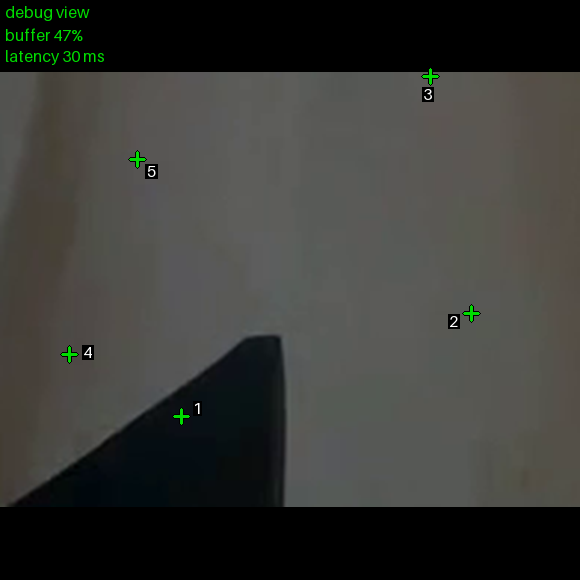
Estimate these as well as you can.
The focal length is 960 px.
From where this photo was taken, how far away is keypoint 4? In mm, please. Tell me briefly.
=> The distance between the lens and keypoint 4 is 186 mm.
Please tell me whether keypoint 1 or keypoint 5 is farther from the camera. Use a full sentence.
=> Between keypoint 1 and keypoint 5, the one lying at greater depth is keypoint 5.
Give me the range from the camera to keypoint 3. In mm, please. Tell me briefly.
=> The distance from the camera to keypoint 3 is 226 mm.
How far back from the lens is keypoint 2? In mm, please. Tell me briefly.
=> The photo places keypoint 2 at a depth of 194 mm.
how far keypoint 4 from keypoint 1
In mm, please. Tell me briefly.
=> Straight-line distance, keypoint 4 to keypoint 1: 106 mm.
